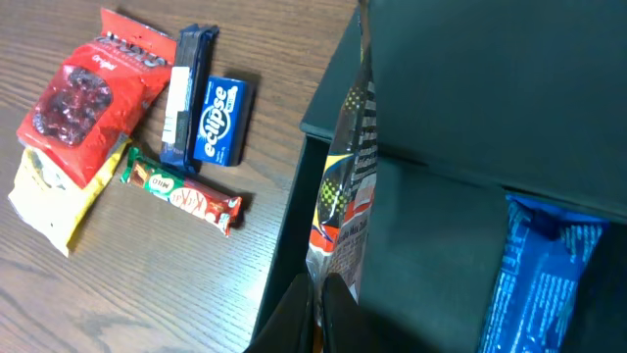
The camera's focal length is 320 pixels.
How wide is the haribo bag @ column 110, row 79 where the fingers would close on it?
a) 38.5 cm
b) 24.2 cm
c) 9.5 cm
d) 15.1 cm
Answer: c
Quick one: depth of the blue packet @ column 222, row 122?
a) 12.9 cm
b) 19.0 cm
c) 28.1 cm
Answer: c
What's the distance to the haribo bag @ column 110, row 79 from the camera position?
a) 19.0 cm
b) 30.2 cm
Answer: b
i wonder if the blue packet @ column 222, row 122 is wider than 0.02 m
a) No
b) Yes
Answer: b
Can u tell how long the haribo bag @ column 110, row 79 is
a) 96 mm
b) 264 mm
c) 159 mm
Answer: c
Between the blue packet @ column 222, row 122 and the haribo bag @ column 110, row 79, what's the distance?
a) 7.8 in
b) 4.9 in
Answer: b
